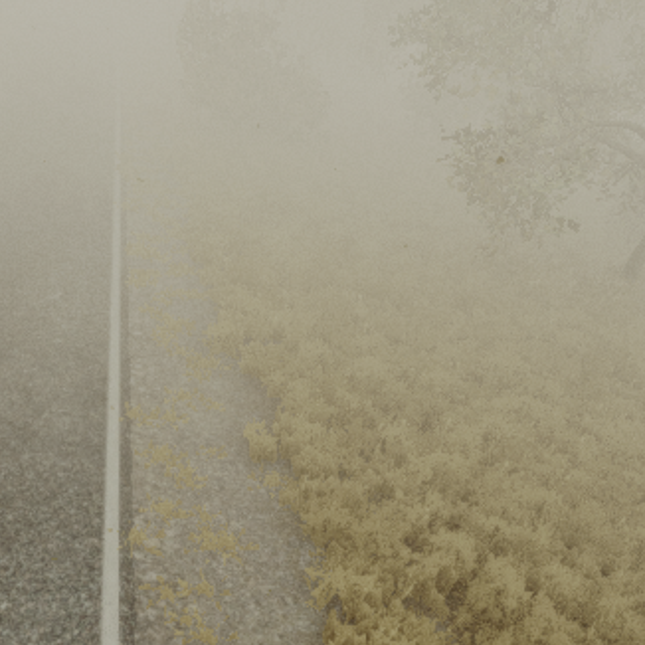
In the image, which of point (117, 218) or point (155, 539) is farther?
point (117, 218)

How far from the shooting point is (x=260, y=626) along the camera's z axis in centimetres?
631

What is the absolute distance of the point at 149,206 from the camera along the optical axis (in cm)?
1860

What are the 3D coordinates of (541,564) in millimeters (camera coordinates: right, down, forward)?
(2866, 3198, 8006)

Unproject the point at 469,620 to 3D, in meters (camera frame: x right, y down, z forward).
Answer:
(1.63, 3.29, 6.59)

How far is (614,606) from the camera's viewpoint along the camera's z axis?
7.09 meters

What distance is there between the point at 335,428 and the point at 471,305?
7.52m

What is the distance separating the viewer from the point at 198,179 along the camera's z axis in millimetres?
21263

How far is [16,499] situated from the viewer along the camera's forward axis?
7.04m

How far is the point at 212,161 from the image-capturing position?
74.1ft

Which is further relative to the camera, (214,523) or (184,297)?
(184,297)

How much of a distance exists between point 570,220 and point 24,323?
1350 centimetres

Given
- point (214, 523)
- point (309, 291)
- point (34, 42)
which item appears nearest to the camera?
point (214, 523)

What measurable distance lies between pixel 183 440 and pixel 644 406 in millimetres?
9338

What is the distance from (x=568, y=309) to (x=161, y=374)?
10856 mm

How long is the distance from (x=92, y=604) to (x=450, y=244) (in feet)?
55.3

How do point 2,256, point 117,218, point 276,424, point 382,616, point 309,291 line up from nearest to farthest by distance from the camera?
point 382,616, point 276,424, point 2,256, point 309,291, point 117,218

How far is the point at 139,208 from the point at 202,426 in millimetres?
10734

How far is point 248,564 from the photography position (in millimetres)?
7087

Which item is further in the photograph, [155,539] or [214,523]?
[214,523]

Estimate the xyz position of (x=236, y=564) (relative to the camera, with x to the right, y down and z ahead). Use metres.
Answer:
(-1.02, 2.88, 7.05)
